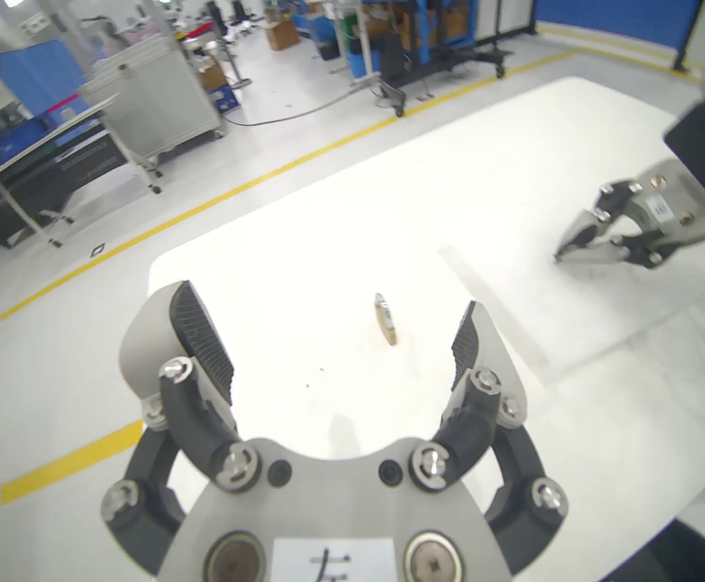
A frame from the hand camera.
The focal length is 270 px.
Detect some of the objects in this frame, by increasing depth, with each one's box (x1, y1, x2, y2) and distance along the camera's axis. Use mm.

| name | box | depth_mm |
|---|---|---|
| small brown silver object | [375, 293, 397, 346] | 267 |
| white workbench | [150, 78, 705, 582] | 343 |
| blue metal rack | [362, 0, 478, 64] | 2149 |
| cardboard box | [399, 9, 468, 50] | 2256 |
| cardboard box | [353, 18, 392, 39] | 2419 |
| blue plastic bin | [348, 50, 381, 78] | 2685 |
| cardboard box | [199, 63, 227, 93] | 2960 |
| blue plastic bin | [307, 14, 336, 42] | 3520 |
| cardboard box | [306, 0, 325, 14] | 3720 |
| blue plastic bin | [291, 14, 310, 38] | 4433 |
| cardboard box | [267, 20, 300, 51] | 4542 |

